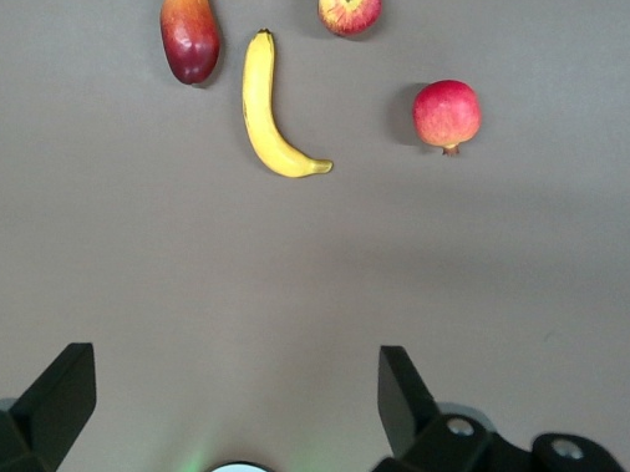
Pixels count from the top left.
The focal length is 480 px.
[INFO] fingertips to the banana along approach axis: 44 cm
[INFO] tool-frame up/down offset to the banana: up: 7 cm
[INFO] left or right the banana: right
